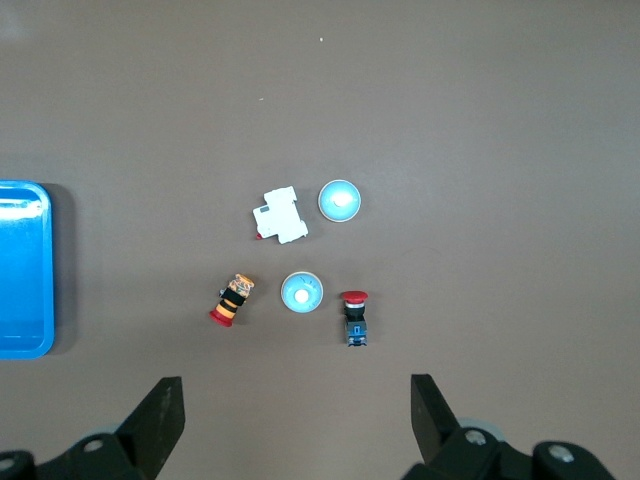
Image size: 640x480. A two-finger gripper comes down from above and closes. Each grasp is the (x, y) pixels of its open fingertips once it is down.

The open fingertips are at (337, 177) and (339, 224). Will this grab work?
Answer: Yes

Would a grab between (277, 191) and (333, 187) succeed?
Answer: No

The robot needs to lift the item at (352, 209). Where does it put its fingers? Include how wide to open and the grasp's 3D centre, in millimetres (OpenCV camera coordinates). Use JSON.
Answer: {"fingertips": [[324, 179], [353, 223]], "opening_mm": 80, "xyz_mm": [25, -61, 587]}

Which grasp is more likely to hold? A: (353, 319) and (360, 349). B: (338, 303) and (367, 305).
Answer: B

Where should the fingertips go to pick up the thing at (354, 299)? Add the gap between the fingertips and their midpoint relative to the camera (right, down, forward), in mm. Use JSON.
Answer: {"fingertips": [[338, 315], [370, 315]], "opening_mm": 48, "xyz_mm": [50, 115, 600]}

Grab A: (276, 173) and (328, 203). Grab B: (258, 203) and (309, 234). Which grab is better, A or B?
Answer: B

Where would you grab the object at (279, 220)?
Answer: [[277, 246], [278, 186]]

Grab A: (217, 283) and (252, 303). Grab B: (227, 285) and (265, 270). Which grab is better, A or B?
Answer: A

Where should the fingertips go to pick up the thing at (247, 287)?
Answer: [[216, 286], [250, 306]]

